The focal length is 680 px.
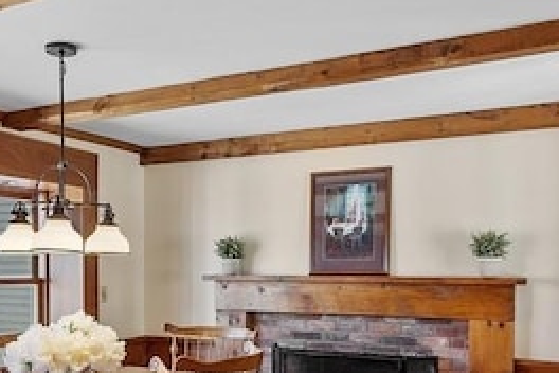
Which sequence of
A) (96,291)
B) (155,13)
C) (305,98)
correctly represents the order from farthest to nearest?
(96,291)
(305,98)
(155,13)

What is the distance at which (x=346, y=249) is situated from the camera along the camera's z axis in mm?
4773

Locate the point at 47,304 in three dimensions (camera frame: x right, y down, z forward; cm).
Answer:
(-171, 86, 480)

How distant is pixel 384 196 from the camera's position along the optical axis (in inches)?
186

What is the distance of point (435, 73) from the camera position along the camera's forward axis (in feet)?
11.8

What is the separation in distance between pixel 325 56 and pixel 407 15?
0.60 metres

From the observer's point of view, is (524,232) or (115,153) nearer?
(524,232)

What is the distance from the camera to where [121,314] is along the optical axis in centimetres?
518

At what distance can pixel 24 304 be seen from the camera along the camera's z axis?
4.66 meters

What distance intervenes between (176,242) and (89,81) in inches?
80.7

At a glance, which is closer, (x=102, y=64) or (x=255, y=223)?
(x=102, y=64)

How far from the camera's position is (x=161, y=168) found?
18.0 ft

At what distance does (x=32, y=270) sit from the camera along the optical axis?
4.74 meters

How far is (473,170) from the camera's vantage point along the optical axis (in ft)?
14.9

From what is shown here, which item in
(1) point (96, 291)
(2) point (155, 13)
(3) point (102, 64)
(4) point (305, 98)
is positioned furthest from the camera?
(1) point (96, 291)

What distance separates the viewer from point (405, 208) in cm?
468

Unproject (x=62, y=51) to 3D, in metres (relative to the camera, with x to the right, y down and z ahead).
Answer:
(-0.98, -0.60, 3.04)

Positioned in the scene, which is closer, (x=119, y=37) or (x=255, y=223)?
(x=119, y=37)

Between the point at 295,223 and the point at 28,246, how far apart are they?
2.55 m

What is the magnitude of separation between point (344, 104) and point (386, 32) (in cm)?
124

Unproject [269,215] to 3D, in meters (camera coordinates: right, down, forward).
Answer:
(-0.08, 0.22, 5.06)

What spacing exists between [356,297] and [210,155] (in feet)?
5.25

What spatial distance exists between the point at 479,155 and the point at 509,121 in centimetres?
27
